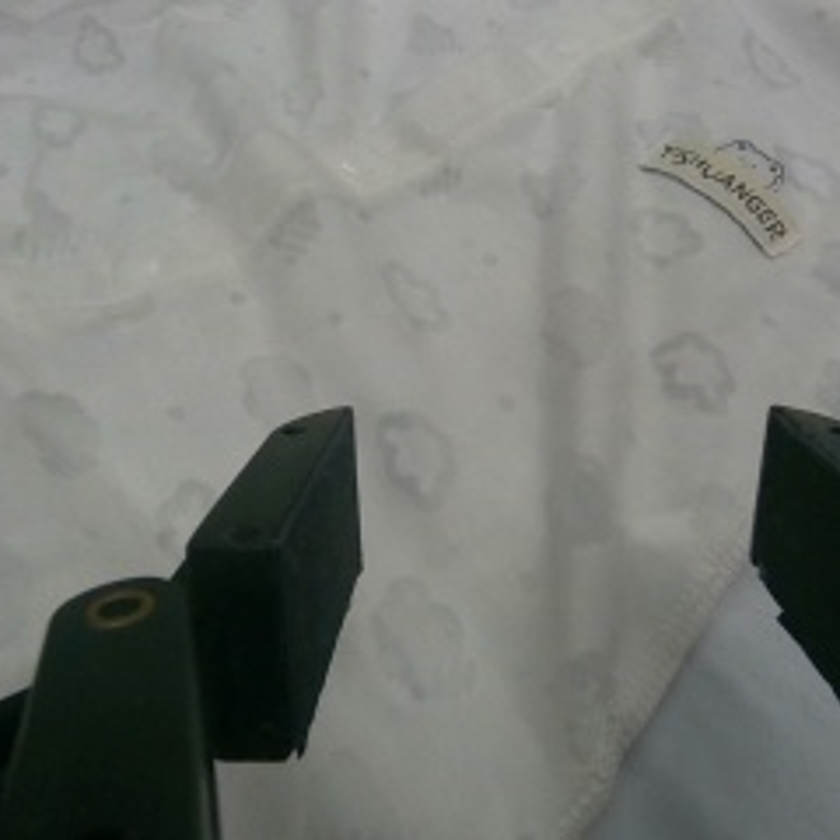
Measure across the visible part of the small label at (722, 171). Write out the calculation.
Physical size ≈ 3.5 cm
Opposite edges: (680, 140), (796, 225)
Size in pixels = √((796 - 680)² + (225 - 140)²) = 144 px
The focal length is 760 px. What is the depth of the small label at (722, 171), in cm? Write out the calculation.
Depth = focal length · physical size / size in pixels = 760 · 3.5 / 144 = 18.5 cm
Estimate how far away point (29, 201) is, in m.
0.178
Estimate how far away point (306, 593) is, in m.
0.075
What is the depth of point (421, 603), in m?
0.131
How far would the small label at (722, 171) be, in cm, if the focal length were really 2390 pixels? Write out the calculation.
Depth = focal length · physical size / size in pixels = 2390 · 3.5 / 144 = 58.1 cm
